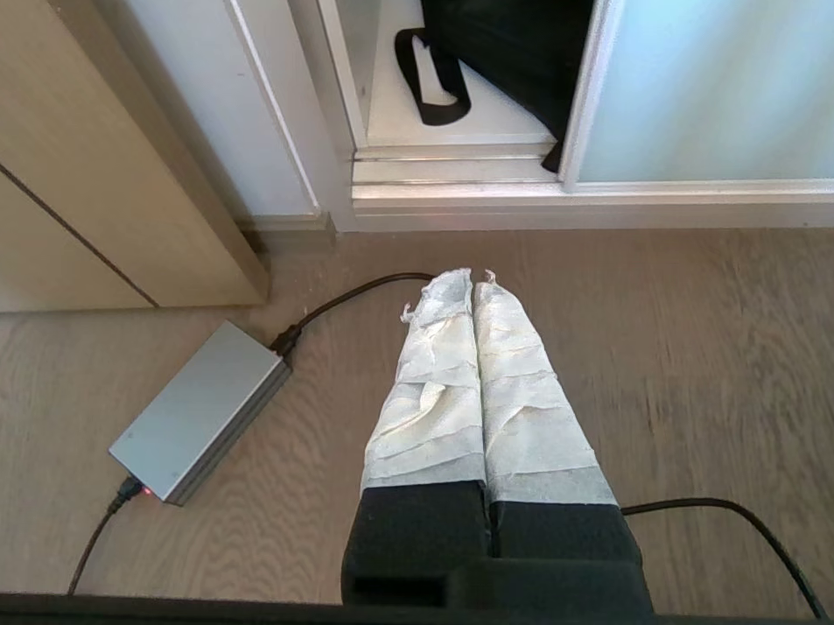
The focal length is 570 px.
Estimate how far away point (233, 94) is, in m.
0.599
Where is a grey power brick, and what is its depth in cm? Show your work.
Location: (200, 410)
Endpoints: (140, 483), (262, 345)
Size in the image = √((262 - 140)² + (483 - 345)²) = 184 px
Actual size ≈ 22.1 cm
Distance from the camera = focal length · actual size / size in the image = 570 · 22.1 / 184 = 68.5 cm
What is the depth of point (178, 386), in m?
0.736
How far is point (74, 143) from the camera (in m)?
0.496
